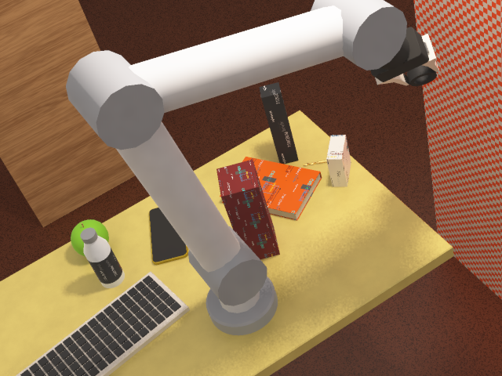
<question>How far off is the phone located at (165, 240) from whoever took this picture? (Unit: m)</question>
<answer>Estimated at 1.70 m.</answer>
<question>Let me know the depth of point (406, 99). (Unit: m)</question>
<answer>Roughly 2.98 m from the viewpoint.</answer>
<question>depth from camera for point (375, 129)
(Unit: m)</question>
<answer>Estimated at 2.91 m.</answer>
